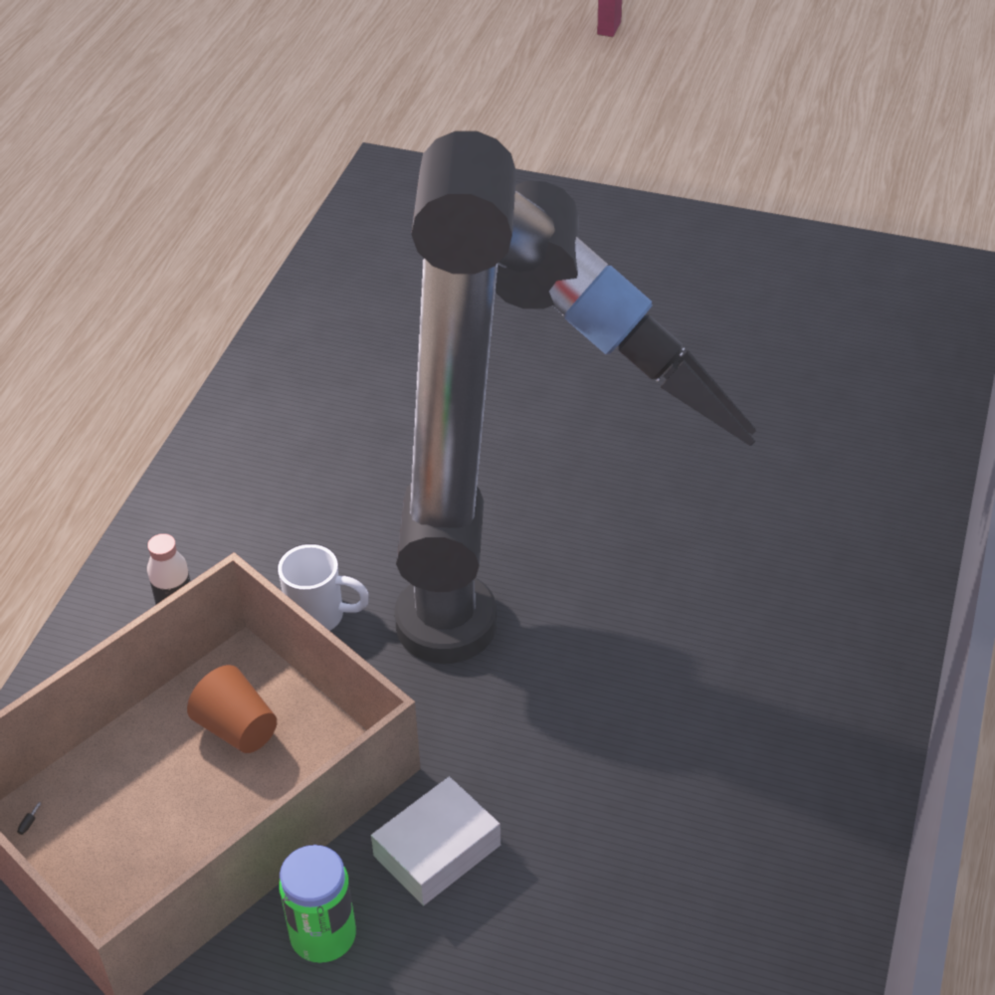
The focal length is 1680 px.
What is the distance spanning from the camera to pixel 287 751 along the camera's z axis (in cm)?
184.5

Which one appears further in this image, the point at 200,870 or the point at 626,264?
the point at 626,264

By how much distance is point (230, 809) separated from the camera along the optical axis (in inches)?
70.64

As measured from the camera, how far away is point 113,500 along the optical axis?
2.994 meters

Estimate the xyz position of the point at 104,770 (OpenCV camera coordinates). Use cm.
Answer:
(-42.8, 29.8, 183.2)

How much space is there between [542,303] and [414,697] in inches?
19.02

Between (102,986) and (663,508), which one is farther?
(663,508)

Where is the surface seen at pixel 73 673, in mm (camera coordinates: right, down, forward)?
(-452, 187, 1787)

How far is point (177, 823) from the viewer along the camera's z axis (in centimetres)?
178.3

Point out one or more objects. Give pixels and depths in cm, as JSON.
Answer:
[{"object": "box", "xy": [436, 840], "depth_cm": 171.8}, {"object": "plug", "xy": [28, 820], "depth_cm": 177.7}]

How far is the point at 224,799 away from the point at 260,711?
0.101 m

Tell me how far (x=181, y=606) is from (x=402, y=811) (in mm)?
346

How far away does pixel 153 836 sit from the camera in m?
1.773

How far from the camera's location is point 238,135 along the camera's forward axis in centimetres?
379.2

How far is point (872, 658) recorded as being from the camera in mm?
1926

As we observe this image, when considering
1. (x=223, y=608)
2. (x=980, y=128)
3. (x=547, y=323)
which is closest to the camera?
(x=223, y=608)

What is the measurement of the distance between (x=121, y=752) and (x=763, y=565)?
0.782 metres

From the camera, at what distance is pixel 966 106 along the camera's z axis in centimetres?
382.0
